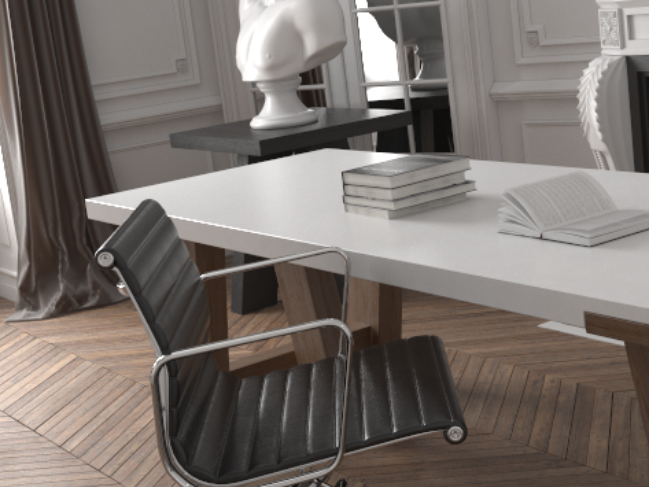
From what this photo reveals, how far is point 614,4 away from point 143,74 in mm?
2558

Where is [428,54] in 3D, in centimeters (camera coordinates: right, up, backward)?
(45, 82, -524)

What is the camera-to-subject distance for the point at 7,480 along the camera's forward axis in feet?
11.8

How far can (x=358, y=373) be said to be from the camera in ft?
7.99

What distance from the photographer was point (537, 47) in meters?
4.95

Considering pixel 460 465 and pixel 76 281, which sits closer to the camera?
pixel 460 465

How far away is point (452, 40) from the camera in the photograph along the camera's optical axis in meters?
5.14

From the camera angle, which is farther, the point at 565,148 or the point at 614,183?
the point at 565,148

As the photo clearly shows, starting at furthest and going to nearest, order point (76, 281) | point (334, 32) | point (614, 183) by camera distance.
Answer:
point (76, 281)
point (334, 32)
point (614, 183)

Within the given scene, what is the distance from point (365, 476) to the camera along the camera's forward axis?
3.28 m

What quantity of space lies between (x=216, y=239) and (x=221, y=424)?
2.79ft

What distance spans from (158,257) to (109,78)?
147 inches

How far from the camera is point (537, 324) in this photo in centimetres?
443

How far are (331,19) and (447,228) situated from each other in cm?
231

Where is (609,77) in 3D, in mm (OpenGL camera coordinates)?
(1006, 585, -4213)

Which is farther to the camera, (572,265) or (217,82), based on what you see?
(217,82)

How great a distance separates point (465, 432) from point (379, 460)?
1.34 meters

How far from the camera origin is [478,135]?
5.14m

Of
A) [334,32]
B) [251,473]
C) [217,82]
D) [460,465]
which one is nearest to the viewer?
[251,473]

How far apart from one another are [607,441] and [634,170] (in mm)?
1334

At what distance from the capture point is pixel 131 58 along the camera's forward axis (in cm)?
589

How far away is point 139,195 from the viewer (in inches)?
145

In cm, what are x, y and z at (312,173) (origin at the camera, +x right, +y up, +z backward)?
(-4, 21, -369)
